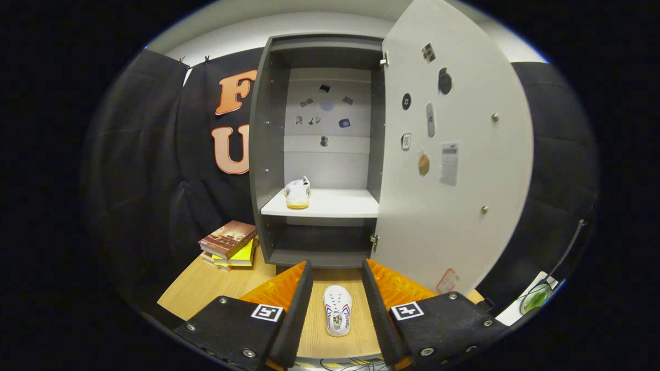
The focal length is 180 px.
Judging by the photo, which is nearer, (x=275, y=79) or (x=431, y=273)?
(x=431, y=273)

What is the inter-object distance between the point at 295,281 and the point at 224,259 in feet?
1.814

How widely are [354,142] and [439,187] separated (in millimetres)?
514

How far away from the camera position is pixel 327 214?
1.456ft

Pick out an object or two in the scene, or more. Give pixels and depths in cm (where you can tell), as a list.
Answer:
- wooden floor [202,291]
- shelf [333,204]: 50.9 cm
- shoe cabinet [317,149]: 68.7 cm

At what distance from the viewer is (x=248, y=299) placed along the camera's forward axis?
0.080 metres

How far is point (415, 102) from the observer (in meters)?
0.255

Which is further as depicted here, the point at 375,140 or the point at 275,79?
the point at 375,140

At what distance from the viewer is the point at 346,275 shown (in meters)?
0.546

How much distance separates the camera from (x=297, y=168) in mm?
707

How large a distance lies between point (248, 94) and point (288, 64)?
288mm

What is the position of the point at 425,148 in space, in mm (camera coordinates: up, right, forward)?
(67, 146, 242)

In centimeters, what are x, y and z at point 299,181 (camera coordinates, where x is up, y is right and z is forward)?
(1.3, -10.0, 58.1)

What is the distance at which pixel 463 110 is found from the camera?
0.146 metres

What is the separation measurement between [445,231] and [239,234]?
2.185 feet

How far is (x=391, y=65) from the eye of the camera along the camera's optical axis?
32.2cm

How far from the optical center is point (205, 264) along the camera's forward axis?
50.7 centimetres

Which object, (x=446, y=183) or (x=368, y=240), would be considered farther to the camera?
(x=368, y=240)
